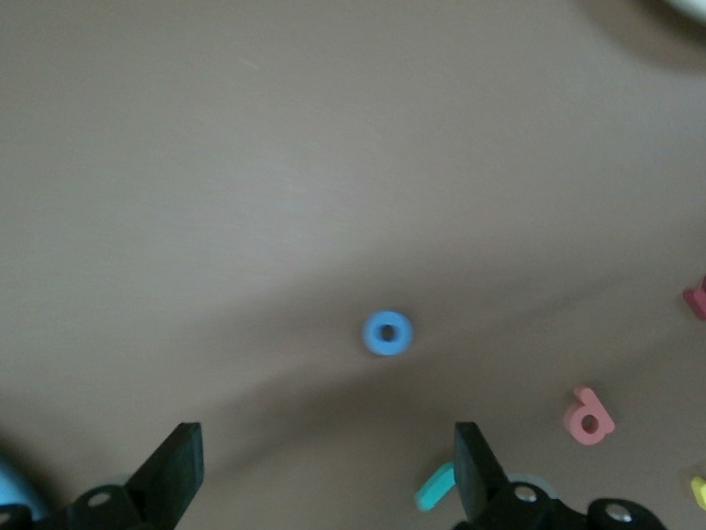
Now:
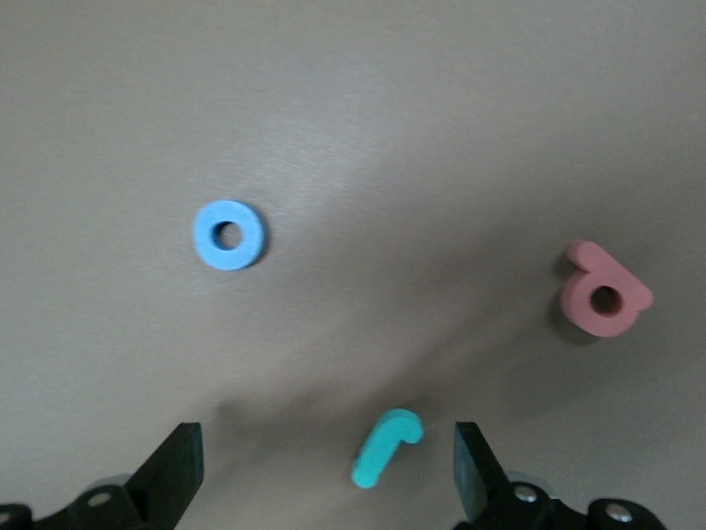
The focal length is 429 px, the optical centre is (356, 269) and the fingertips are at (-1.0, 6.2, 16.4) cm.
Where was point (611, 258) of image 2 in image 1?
[598, 400]
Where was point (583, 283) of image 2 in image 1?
[579, 410]
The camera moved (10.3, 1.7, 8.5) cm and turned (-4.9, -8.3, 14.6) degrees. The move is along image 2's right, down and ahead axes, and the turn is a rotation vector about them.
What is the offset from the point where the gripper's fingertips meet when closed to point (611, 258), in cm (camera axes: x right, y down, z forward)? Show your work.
Match in image 1: (598, 400)
Lens distortion: small
With the camera's turn undone = (598, 400) rotated by (4.9, 8.3, -14.6) degrees = (706, 294)
Parallax in x = 706 - 611 = 95 px
Pixels from centre = 706 - 356 = 350 px
Depth = (focal length * move right - pixels from centre * move ahead) / parallax = (429 * 10.3 - 350 * 8.5) / 95 = (4418.7 - 2975) / 95 = 1443.7 / 95 = 15.2 cm
Right of the camera = (x - centre x) * depth / focal length = (611 - 356) * 15.2 / 429 = 9.0 cm
Down from the camera = (y - centre y) * depth / focal length = (258 - 269) * 15.2 / 429 = -0.4 cm
From the fingertips = (right, down, depth) - fingertips = (9.0, -0.4, 15.2) - (-1.0, 6.2, 16.4) = (10.0, -6.6, -1.2) cm
Between the fingers? no
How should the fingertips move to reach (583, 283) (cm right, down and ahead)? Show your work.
Match in image 1: (579, 410)
Lens distortion: small
With the camera's turn undone = (579, 410) rotated by (4.9, 8.3, -14.6) degrees = (686, 309)
Parallax in x = 686 - 583 = 103 px
Pixels from centre = 686 - 356 = 330 px
Depth = (focal length * move right - pixels from centre * move ahead) / parallax = (429 * 10.3 - 330 * 8.5) / 103 = (4418.7 - 2805) / 103 = 1613.7 / 103 = 15.7 cm
Right of the camera = (x - centre x) * depth / focal length = (583 - 356) * 15.7 / 429 = 8.3 cm
Down from the camera = (y - centre y) * depth / focal length = (283 - 269) * 15.7 / 429 = 0.5 cm
From the fingertips = (right, down, depth) - fingertips = (8.3, 0.5, 15.7) - (-1.0, 6.2, 16.4) = (9.3, -5.7, -0.7) cm
Between the fingers? no
